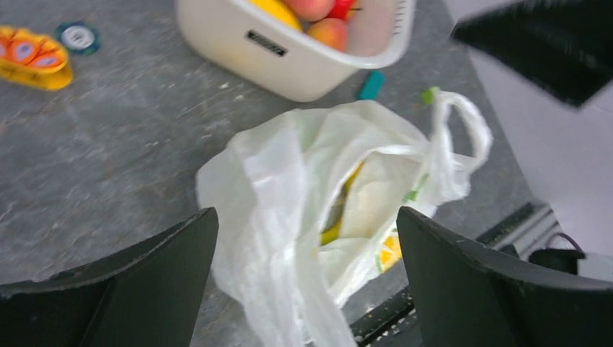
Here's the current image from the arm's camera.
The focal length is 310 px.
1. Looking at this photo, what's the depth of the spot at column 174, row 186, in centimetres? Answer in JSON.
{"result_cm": 34.9}
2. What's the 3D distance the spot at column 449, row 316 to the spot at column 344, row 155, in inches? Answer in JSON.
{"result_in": 9.7}
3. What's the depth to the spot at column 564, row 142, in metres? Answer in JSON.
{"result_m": 0.652}
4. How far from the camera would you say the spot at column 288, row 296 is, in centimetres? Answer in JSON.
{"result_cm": 24.4}
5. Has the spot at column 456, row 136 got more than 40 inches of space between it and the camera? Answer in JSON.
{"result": false}
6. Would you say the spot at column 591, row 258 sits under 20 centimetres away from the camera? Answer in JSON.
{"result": false}
